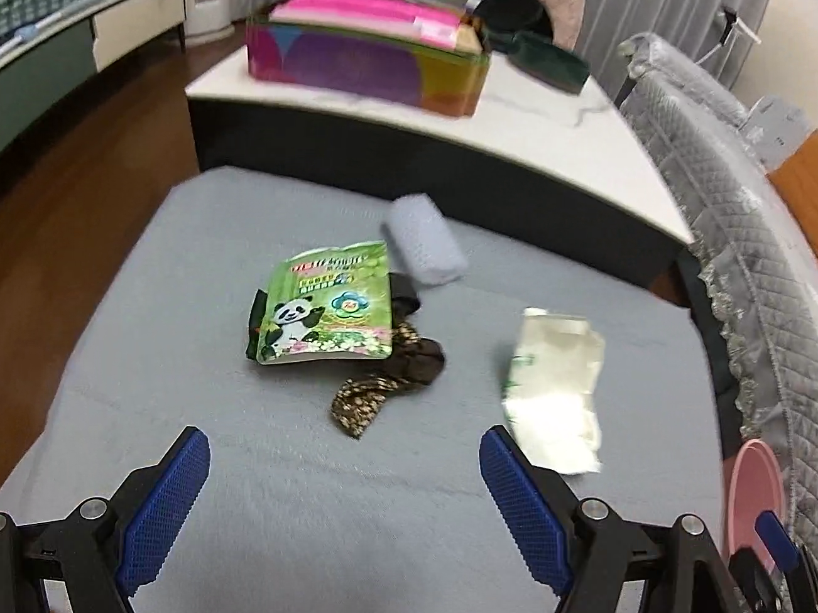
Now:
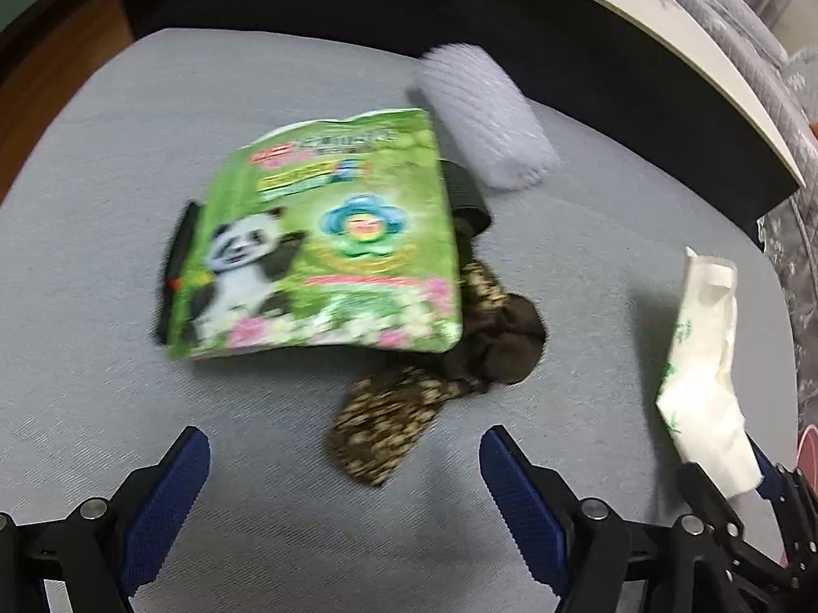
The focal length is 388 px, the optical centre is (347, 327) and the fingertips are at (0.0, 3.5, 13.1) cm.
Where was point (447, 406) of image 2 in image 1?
[391, 393]
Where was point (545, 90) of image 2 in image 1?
[469, 215]
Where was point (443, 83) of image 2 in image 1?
[399, 222]
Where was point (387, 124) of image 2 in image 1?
[364, 252]
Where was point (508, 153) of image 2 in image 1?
[430, 265]
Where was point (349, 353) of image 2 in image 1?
[342, 362]
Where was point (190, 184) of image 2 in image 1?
[252, 278]
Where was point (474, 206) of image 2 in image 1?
[403, 295]
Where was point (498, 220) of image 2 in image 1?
[426, 303]
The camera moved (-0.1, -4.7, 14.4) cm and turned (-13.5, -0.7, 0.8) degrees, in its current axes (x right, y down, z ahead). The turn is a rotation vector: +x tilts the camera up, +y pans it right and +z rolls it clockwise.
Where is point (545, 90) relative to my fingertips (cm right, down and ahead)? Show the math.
Same point in image 1: (469, 215)
Lens distortion: too large to triangulate
Estimated depth: about 19.7 cm
Right of the camera: about 13.1 cm
Down from the camera: about -15.7 cm
From the fingertips = (right, down, depth) - fingertips = (13.1, -15.7, 19.7) - (0.0, 3.5, 13.1) = (13.1, -19.2, 6.6) cm
Would closing now pinch that exact spot? no
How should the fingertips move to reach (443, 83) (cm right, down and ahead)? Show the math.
Same point in image 1: (399, 222)
Lens distortion: too large to triangulate
Estimated depth: about 16.2 cm
Right of the camera: about 4.8 cm
Down from the camera: about -12.2 cm
From the fingertips = (right, down, depth) - fingertips = (4.8, -12.2, 16.2) - (0.0, 3.5, 13.1) = (4.8, -15.7, 3.1) cm
Would closing now pinch that exact spot? no
